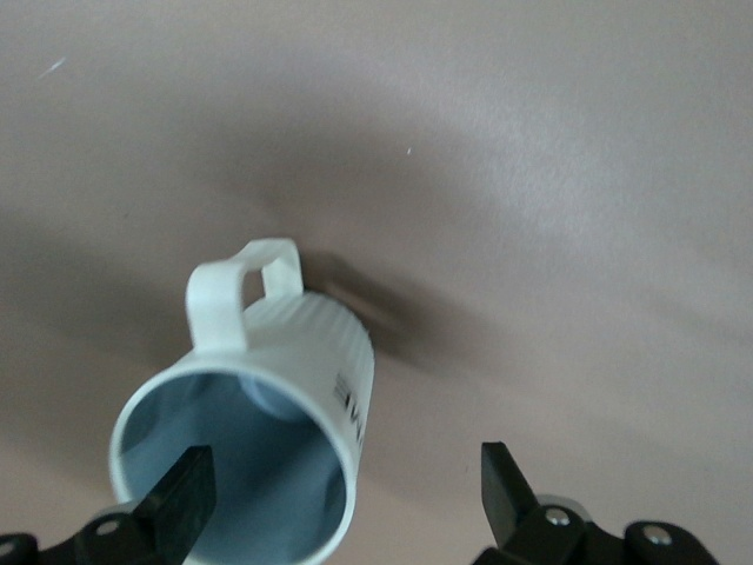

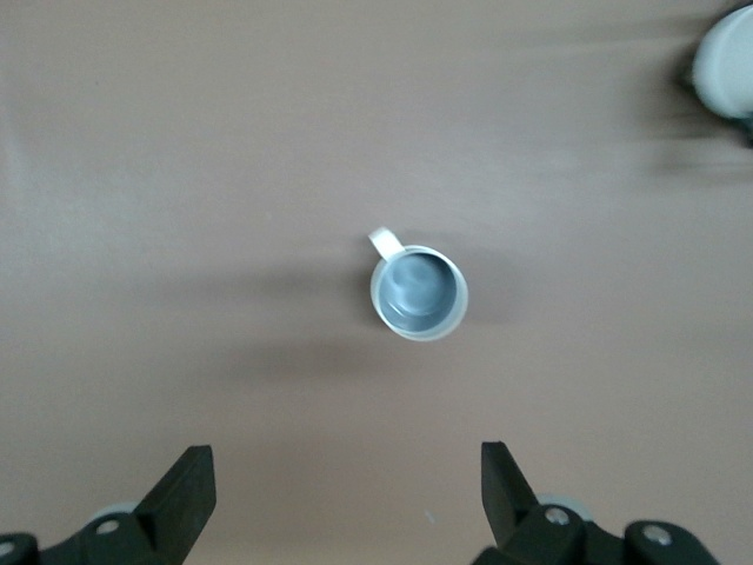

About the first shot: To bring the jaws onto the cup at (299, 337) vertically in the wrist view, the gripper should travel 1.5 inches up.
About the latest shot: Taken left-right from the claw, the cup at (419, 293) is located 2.3 inches right.
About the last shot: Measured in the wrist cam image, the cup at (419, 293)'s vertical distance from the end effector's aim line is 0.4 inches up.
